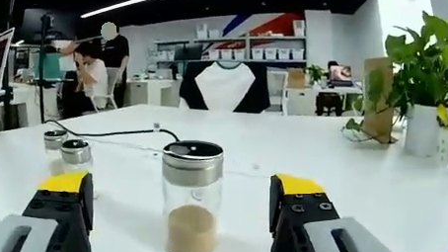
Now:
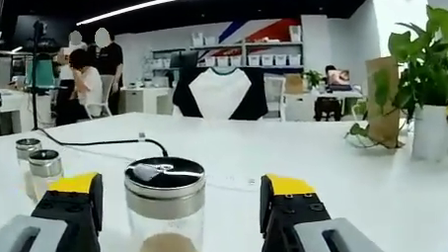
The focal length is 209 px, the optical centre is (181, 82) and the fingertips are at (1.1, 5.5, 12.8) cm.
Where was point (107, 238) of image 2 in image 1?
[132, 214]
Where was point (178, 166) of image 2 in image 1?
[200, 148]
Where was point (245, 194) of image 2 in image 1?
[250, 178]
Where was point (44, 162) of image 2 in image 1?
[76, 150]
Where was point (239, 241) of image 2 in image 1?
[248, 216]
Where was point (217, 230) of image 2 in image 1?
[227, 208]
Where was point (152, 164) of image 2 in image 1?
[181, 146]
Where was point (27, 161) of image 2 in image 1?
[57, 150]
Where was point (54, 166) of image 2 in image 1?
[85, 154]
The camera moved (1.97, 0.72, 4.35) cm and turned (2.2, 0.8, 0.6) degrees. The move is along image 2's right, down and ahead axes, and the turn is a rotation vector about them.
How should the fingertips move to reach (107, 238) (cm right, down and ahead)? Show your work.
In image 1: (132, 214)
Lens distortion: too large to triangulate
Depth ≈ 17.8 cm
Right of the camera ≈ -8.5 cm
Down from the camera ≈ 17.8 cm
From the fingertips = (right, down, depth) - fingertips = (-8.5, 17.8, 17.8) - (1.1, 5.5, 12.8) = (-9.6, 12.3, 5.0) cm
Between the fingers? no
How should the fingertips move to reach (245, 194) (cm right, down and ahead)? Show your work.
In image 1: (250, 178)
Lens distortion: too large to triangulate
Depth ≈ 28.8 cm
Right of the camera ≈ 10.2 cm
Down from the camera ≈ 17.7 cm
From the fingertips = (right, down, depth) - fingertips = (10.2, 17.7, 28.8) - (1.1, 5.5, 12.8) = (9.1, 12.2, 16.0) cm
Between the fingers? no
